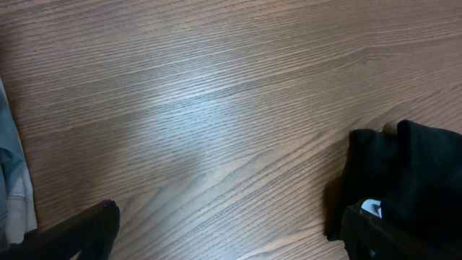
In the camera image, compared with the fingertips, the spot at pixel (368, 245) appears lower.
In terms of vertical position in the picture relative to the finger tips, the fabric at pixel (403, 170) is further up.
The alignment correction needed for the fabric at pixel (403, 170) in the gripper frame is 24.2 cm to the right and 12.3 cm down.
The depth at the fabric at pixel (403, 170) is 32.7 cm.
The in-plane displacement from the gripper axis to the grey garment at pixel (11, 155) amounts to 18.1 cm to the left and 3.1 cm down.
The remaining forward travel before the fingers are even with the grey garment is 9.2 cm.
